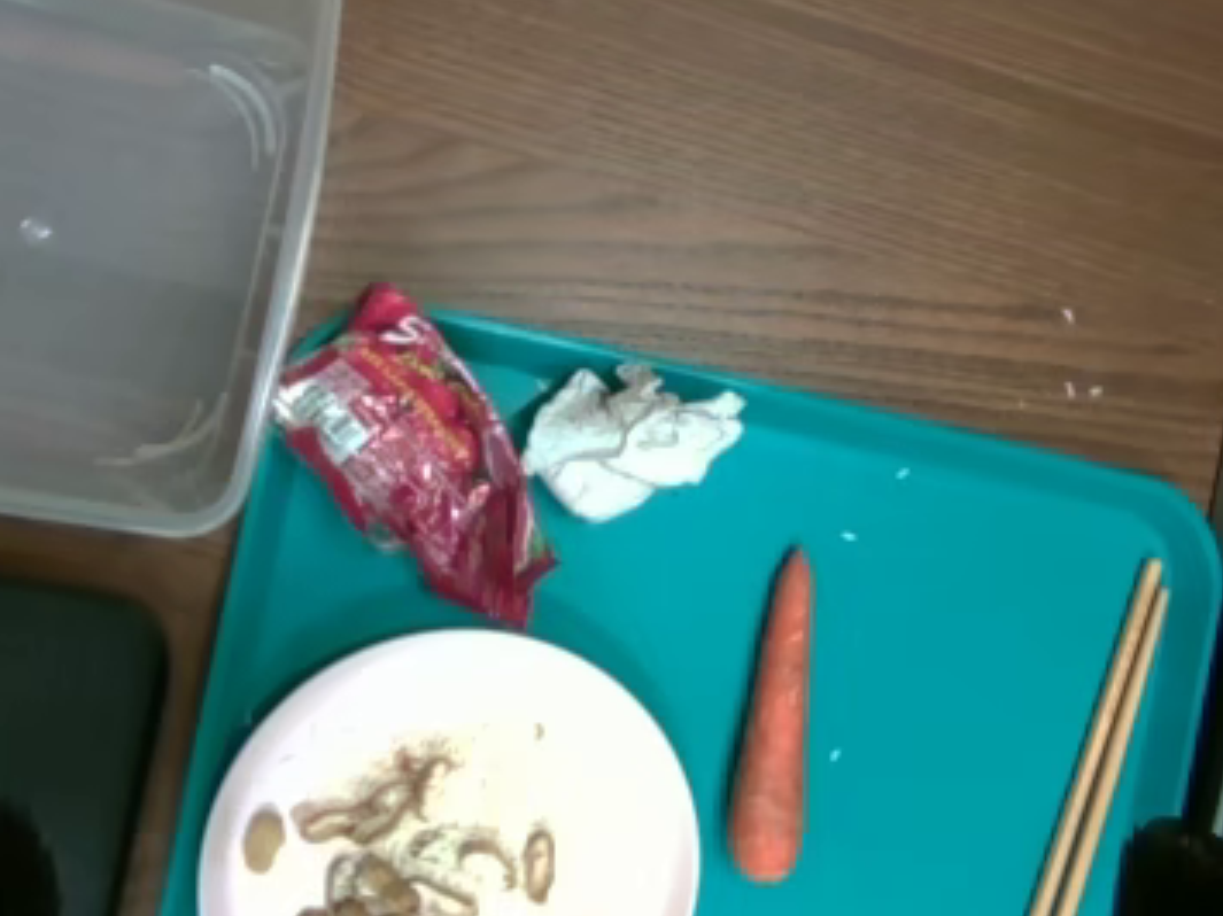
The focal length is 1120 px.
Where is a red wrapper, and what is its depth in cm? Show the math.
Location: (387, 414)
Edge pixels: (329, 345), (528, 591)
Span in pixels = √((528 - 329)² + (591 - 345)²) = 316 px
Actual span ≈ 11.7 cm
Distance = focal length · actual span / span in pixels = 1120 · 11.7 / 316 = 41.5 cm
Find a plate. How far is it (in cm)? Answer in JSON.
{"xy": [487, 697], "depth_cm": 42.9}
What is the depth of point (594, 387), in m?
0.418
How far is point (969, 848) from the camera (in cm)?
48.0
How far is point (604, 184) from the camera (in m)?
0.450
